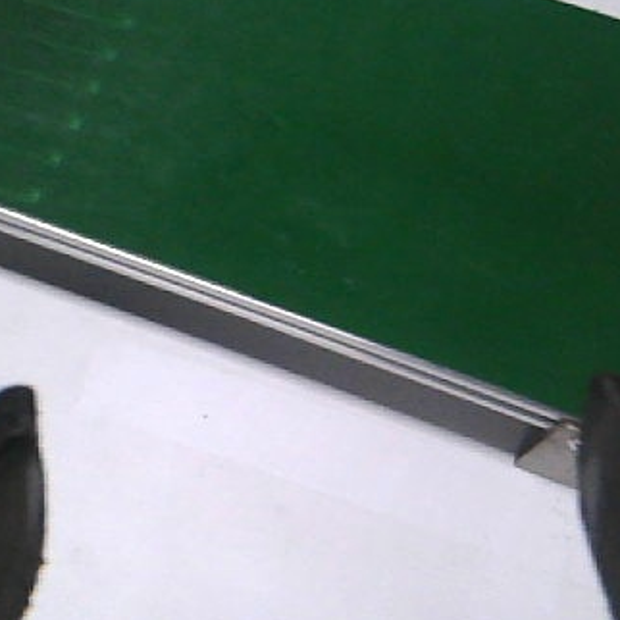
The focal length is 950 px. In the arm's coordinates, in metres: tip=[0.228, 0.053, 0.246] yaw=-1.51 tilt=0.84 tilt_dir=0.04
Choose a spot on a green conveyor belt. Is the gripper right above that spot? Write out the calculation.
Green conveyor belt: pixel (518, 187)
Where the gripper would land: (322, 609)
Offset right in the picture ≈ 0.068 m
Offset up in the picture ≈ 0.122 m
Picture right, in the arm's axes = (cos(yaw), sin(yaw)) = (cos(-1.51), sin(-1.51)) = (0.061, -0.998)
Picture up, in the arm's axes = (-sin(yaw), cos(yaw)) = (0.998, 0.061)
Move = offset right × picture right + offset up × picture up = 0.068 × (0.061, -0.998) + 0.122 × (0.998, 0.061) = (0.126, -0.060) m
Goal = tip + move = (0.228, 0.053) + (0.126, -0.060) = (0.354, -0.007) m
Distance to move = √(0.126² + (-0.060)²) = 0.140 m
Lined up (within 0.02 m)? 0.140 ≥ 0.02, so no
